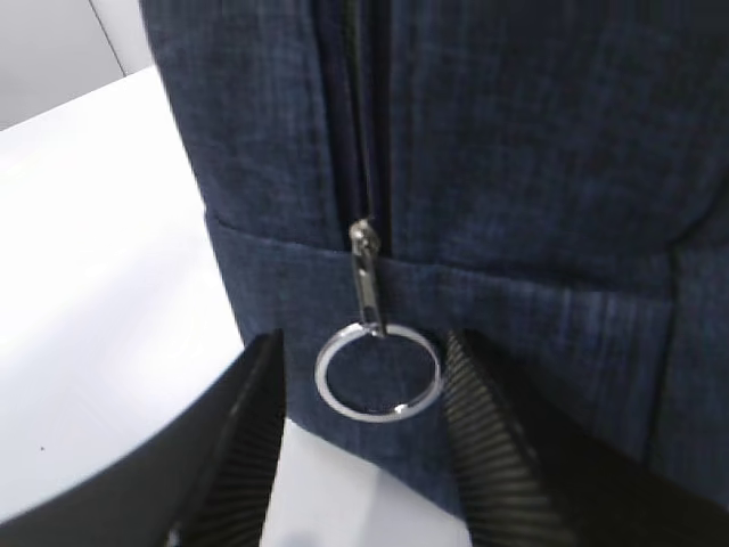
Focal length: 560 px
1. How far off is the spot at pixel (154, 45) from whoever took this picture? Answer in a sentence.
In camera coordinates, the spot at pixel (154, 45) has a depth of 11 centimeters.
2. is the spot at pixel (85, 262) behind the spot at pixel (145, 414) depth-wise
Yes.
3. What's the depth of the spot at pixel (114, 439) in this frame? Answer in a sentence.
The distance between the lens and the spot at pixel (114, 439) is 21 centimeters.
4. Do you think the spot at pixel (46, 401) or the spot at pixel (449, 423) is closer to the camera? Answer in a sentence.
Between the spot at pixel (46, 401) and the spot at pixel (449, 423), the one that comes first in depth is the spot at pixel (449, 423).
